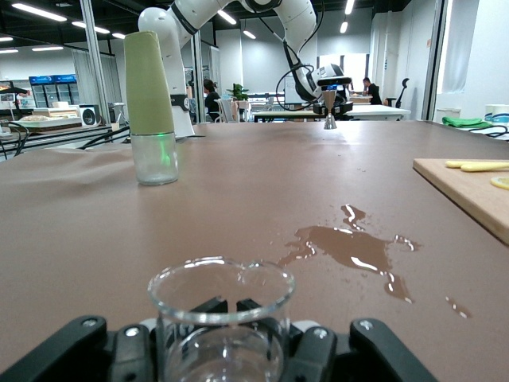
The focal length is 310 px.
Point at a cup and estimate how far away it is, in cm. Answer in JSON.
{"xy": [223, 325], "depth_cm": 10.9}
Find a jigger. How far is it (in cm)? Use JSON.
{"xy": [329, 95], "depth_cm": 92.8}
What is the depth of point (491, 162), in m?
0.491
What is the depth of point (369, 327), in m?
0.108
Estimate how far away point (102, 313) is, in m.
0.205
